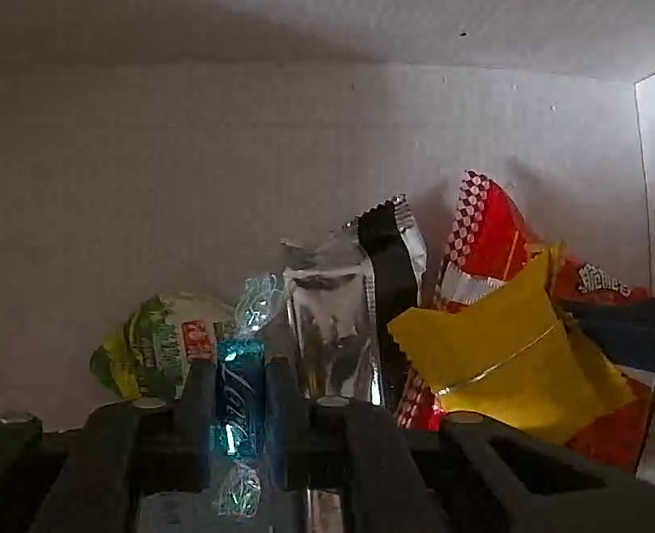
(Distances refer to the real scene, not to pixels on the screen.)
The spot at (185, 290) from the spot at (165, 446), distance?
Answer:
approx. 10.4 centimetres
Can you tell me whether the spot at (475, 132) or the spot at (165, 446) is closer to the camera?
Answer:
the spot at (165, 446)
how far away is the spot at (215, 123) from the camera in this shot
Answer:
approx. 19.9 centimetres
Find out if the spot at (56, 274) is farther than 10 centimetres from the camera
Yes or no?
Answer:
yes
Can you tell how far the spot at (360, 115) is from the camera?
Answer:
approx. 20.8 centimetres
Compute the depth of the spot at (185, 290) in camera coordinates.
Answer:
approx. 19.6 centimetres
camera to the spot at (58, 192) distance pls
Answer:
approx. 18.9 centimetres
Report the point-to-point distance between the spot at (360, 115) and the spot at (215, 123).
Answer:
approx. 5.1 centimetres
